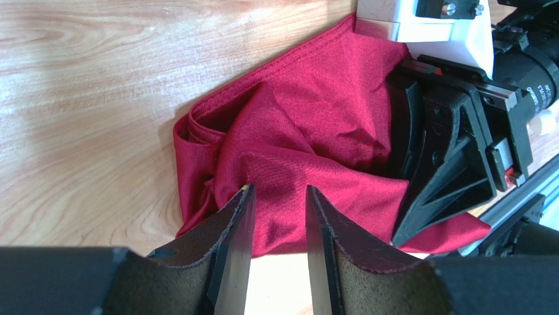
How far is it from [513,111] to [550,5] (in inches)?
3.15

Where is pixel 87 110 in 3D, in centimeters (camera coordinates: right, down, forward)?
(-7.6, -1.9, 12.4)

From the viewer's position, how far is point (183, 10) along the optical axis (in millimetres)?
133

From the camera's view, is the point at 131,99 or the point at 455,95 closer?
the point at 131,99

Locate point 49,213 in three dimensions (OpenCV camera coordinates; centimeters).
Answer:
(-9.3, 2.3, 12.6)

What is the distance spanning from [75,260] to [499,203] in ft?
1.75

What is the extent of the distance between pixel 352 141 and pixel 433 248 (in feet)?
0.35

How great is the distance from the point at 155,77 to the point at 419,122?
0.16 metres

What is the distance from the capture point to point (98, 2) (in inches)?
4.56

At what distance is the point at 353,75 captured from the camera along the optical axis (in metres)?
0.19

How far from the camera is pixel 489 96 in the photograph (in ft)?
0.57

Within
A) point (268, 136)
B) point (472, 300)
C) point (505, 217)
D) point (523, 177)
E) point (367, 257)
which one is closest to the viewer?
point (472, 300)

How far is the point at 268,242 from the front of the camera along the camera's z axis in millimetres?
167

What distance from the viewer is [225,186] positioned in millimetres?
148

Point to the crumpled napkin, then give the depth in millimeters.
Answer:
[309, 137], 186 millimeters

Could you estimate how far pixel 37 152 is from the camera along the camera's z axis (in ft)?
0.39

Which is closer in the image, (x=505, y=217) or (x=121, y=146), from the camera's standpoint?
(x=121, y=146)

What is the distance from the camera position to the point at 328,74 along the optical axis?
181 mm
